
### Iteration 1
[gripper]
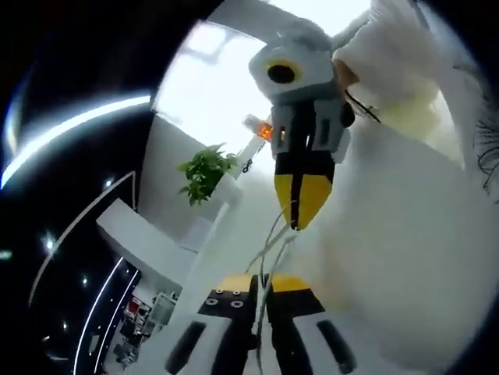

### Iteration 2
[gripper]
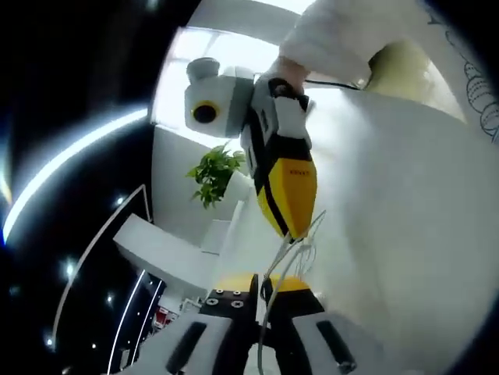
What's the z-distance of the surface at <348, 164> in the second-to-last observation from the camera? Estimated at 6.1 inches.
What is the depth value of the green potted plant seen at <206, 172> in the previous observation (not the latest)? Depth: 30.9 inches.

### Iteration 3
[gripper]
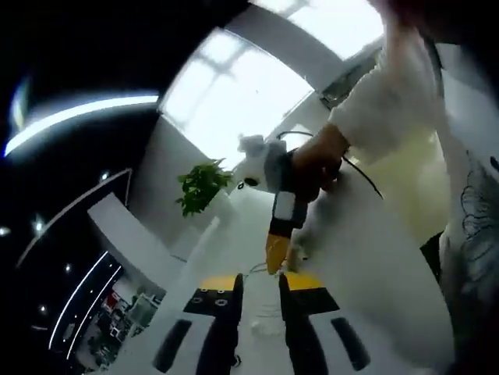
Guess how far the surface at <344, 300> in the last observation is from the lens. Close to 3.9 inches.
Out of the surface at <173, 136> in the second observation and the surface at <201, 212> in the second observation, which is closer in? The surface at <173, 136> in the second observation, by the look of it.
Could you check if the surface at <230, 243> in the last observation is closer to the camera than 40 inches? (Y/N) Y.
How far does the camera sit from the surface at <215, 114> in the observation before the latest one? It's 5.4 inches away.
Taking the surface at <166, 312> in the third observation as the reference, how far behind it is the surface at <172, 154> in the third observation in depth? The gap is 74.0 inches.
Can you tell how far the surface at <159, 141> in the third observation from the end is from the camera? It's roughly 92.2 inches from the lens.
